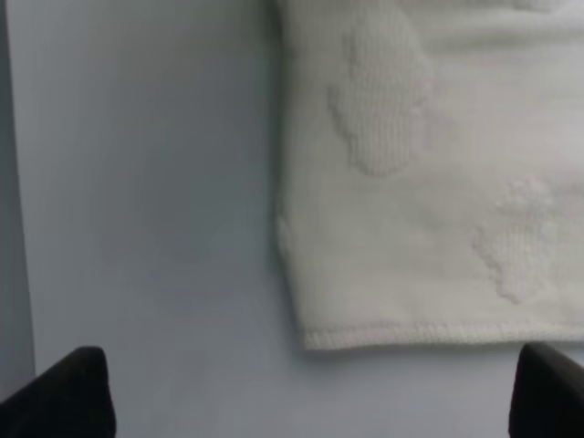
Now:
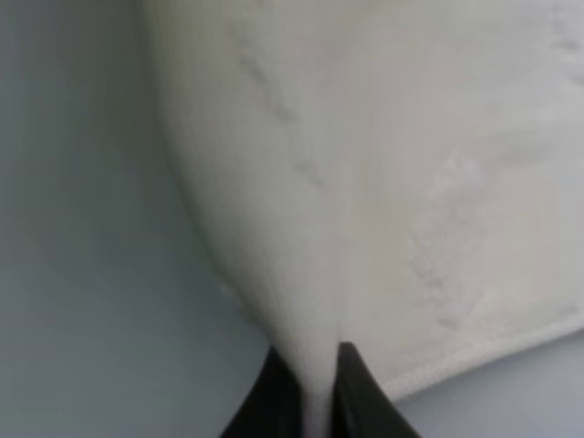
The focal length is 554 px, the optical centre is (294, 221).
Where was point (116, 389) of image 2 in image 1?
[207, 346]
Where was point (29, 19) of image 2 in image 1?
[210, 54]
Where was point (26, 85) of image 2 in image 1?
[196, 99]
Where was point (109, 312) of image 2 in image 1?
[216, 280]
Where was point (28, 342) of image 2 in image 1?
[150, 295]
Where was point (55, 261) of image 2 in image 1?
[185, 232]
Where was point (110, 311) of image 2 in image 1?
[217, 280]
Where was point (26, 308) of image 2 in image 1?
[156, 267]
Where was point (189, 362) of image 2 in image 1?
[269, 333]
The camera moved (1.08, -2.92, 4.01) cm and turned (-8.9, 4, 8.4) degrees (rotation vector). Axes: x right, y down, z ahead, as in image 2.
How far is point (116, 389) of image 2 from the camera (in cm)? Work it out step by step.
Same point in image 1: (207, 346)
Lens distortion: small
With the camera's turn undone = (207, 346) rotated by (8.9, -4, -8.4) degrees = (182, 273)
Parallax in y = 273 - 389 = -116 px
Pixels from centre = 273 - 221 = 52 px
Depth = (focal length * move down - pixels from centre * move ahead) / parallax = (554 * (-2.92) - 52 * 4.01) / (-116) = (-1617.68 - 208.52) / (-116) = -1826.2 / (-116) = 15.7 cm
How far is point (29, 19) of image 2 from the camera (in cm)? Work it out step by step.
Same point in image 1: (210, 54)
Lens distortion: small
With the camera's turn undone = (210, 54) rotated by (8.9, -4, -8.4) degrees = (132, -30)
Parallax in x = 132 - 29 = 103 px
Pixels from centre = 132 - 294 = -162 px
Depth = (focal length * move right - pixels from centre * move ahead) / parallax = (554 * 1.08 - (-162) * 4.01) / 103 = (598.32 - (-649.62)) / 103 = 1247.94 / 103 = 12.1 cm
